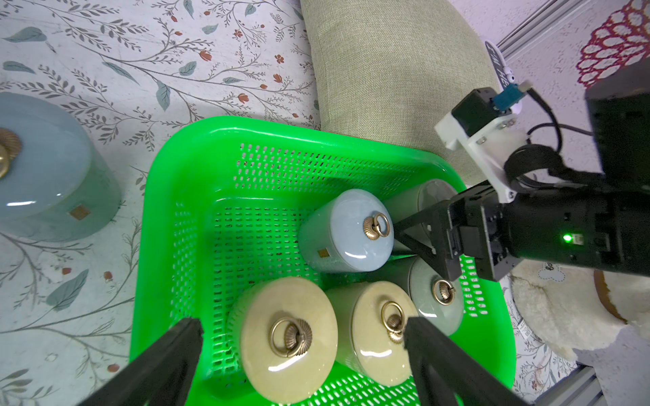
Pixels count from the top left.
Laterally, the blue-grey canister at pixel [45, 169] lies away from the gripper tips by 6 inches to the left.
Only counting the approach direction, the grey-green tea canister at pixel [432, 193] is forward of the fingertip plane by 7 inches.
To reach the grey-green tea canister at pixel [432, 193], the hand has to go right.
Along the gripper's pointing direction, the blue-grey canister at pixel [45, 169] lies ahead of the fingertips by 3 inches.
